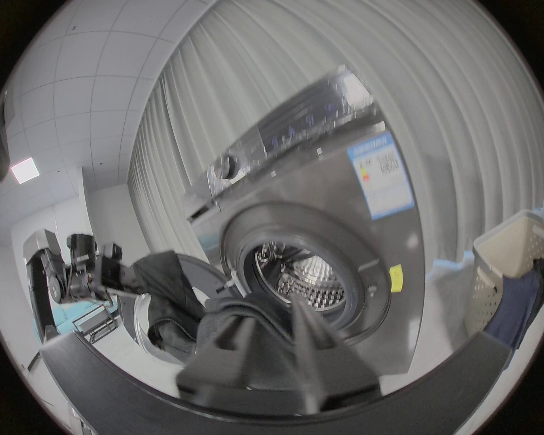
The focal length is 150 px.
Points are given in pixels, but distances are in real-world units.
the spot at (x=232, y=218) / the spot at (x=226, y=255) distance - 150 millimeters
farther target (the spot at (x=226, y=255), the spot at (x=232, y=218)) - the spot at (x=226, y=255)
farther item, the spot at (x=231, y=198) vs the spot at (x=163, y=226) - the spot at (x=163, y=226)
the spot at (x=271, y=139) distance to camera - 236 millimeters
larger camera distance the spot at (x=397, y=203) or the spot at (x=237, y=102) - the spot at (x=237, y=102)
